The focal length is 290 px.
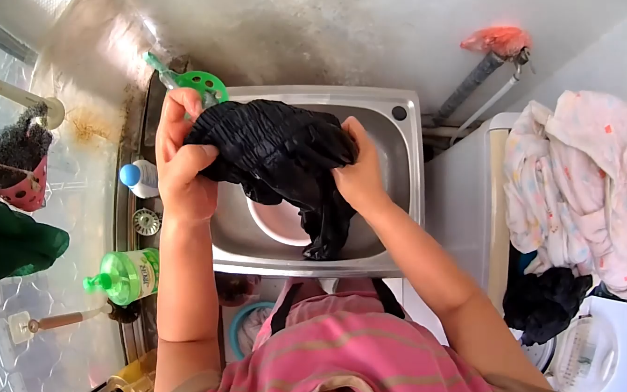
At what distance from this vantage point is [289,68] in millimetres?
857

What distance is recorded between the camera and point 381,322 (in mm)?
321

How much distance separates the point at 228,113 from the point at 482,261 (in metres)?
0.584

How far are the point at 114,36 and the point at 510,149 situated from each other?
0.876 metres

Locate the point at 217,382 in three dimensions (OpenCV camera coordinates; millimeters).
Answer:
(-100, 205, 253)

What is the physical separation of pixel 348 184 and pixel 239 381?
261 mm

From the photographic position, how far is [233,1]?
20.49 inches

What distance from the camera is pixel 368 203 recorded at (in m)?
0.342

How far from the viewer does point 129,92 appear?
58.9 cm

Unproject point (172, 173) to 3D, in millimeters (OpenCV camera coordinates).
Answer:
(-108, -17, 202)

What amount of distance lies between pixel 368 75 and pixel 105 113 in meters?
0.807

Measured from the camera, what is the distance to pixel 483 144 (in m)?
0.568

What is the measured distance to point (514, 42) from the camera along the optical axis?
51.9 cm

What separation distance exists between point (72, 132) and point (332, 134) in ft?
1.822

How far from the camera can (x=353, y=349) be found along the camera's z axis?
0.279 meters

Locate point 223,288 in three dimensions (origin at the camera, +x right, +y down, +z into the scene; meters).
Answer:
(-0.402, 0.425, 1.212)

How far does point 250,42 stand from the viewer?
2.278 ft

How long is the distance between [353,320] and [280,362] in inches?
3.92
